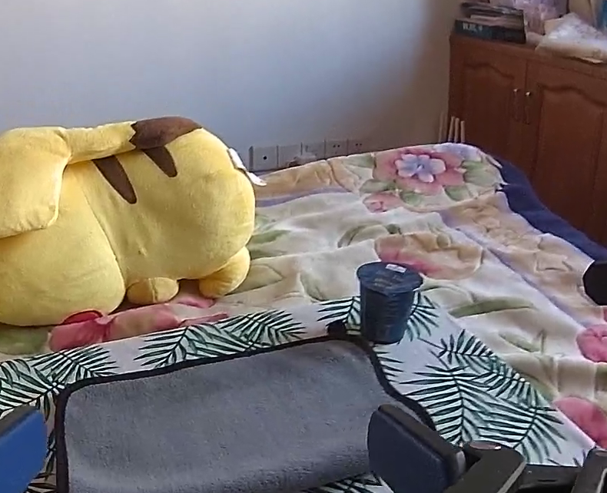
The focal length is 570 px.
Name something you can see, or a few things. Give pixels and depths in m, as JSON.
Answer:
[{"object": "palm-leaf cloth", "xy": [461, 385], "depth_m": 0.524}, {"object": "yellow plush toy", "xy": [100, 242], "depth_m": 0.622}, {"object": "dark blue cup", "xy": [386, 299], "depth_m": 0.560}, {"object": "grey towel", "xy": [212, 428], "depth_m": 0.442}]

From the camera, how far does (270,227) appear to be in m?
0.880

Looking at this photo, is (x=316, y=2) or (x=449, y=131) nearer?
(x=316, y=2)

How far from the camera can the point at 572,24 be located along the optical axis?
4.936 ft

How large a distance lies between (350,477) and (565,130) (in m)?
1.404

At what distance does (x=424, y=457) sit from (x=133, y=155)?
1.983ft

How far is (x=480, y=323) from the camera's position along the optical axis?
0.667 m

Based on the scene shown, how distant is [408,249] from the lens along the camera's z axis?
0.829 metres

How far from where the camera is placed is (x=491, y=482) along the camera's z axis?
0.086m

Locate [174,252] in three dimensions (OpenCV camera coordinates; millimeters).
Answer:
(-152, 6, 668)

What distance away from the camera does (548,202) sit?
1622 millimetres

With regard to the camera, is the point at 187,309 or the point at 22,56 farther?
the point at 22,56

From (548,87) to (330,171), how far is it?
2.938 feet

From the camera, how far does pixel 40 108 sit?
145.9cm

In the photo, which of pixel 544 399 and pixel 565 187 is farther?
pixel 565 187

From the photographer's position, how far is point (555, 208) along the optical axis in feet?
5.224

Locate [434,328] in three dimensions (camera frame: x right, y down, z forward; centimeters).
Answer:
(14.6, 8.8, 61.6)

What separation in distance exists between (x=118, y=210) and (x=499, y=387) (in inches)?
18.03
